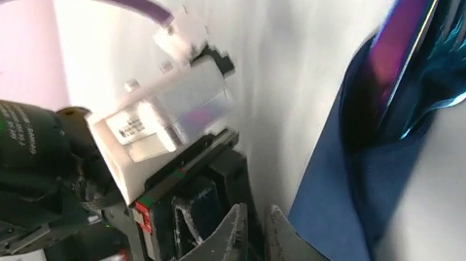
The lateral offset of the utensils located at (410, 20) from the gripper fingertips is 6 centimeters to the right.
